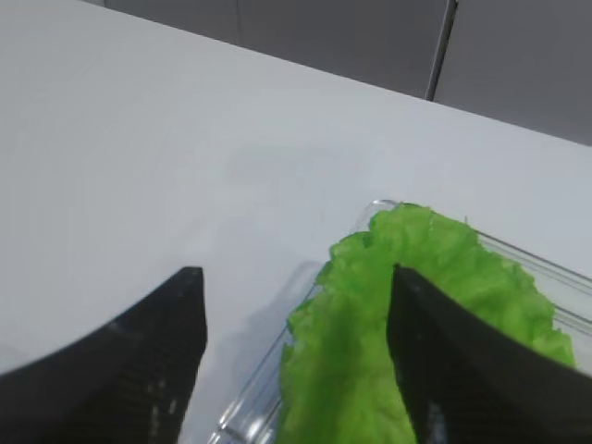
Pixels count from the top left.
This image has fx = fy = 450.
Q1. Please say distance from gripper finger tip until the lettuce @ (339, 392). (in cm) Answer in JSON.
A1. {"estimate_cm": 3.9}

